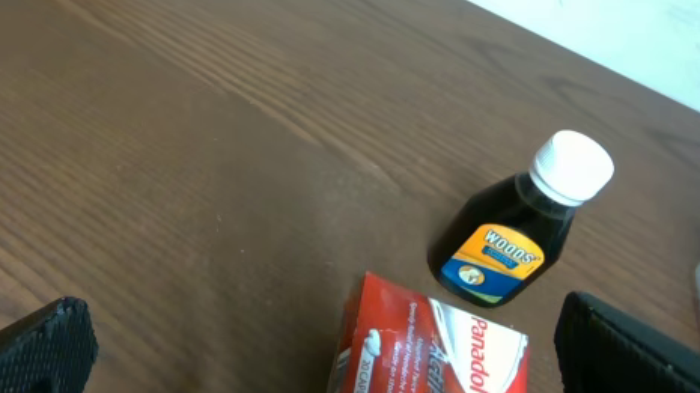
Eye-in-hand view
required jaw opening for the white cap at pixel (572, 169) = 0.034 m
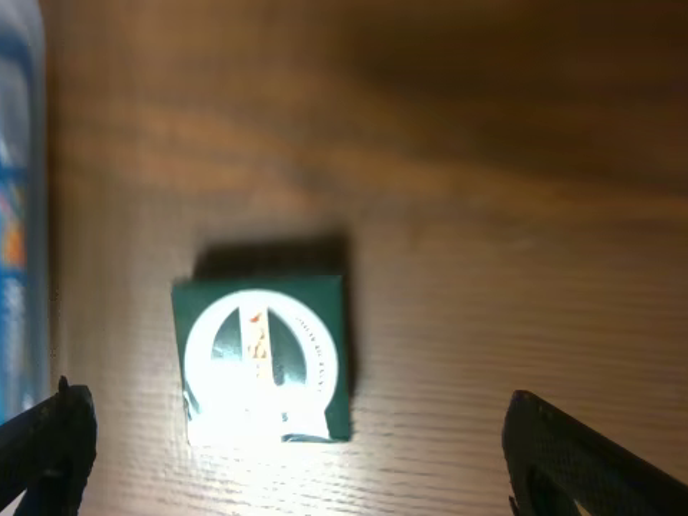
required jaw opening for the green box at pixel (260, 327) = 0.062 m
